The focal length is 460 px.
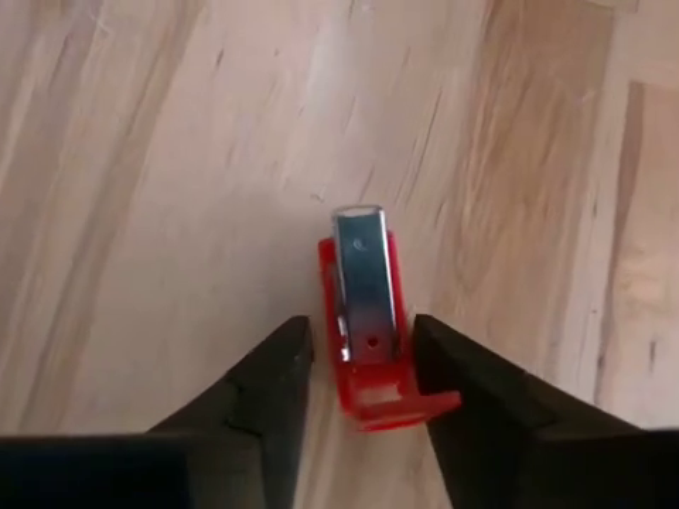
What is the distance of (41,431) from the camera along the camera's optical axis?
10.1 cm

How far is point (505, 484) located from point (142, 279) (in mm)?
88

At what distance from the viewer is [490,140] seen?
0.125 m

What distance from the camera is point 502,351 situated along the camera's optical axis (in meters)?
0.115

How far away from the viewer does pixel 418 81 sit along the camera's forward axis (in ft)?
0.414

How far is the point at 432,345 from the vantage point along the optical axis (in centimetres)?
9.1

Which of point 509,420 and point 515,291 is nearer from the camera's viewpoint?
point 509,420

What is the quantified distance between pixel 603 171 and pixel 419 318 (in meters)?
0.069

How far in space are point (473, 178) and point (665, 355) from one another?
0.217ft

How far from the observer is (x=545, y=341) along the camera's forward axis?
0.116m

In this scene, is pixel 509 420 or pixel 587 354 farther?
pixel 587 354

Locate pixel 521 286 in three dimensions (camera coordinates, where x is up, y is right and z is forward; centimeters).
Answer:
(-0.8, 4.6, 11.8)

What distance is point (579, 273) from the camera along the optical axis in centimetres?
12.0

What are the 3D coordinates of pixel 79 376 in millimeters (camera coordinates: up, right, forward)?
(-29, -61, 104)

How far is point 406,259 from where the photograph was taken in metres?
0.117

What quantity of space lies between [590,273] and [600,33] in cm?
7.1
